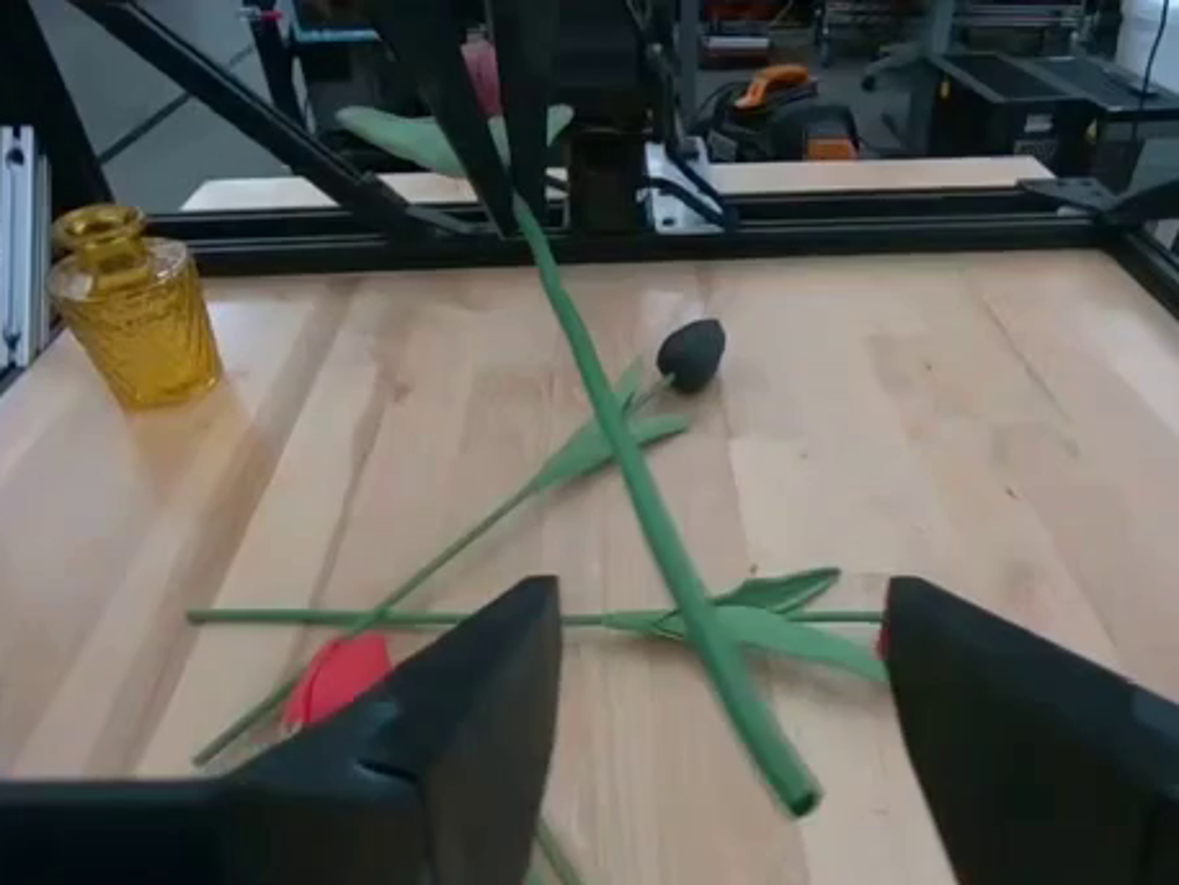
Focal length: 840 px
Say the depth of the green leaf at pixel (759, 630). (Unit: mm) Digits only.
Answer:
326
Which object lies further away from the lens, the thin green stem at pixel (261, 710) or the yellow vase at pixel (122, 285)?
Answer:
yellow vase
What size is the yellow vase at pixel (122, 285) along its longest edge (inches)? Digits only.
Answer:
4.3
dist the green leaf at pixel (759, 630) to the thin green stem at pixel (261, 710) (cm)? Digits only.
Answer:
19.3
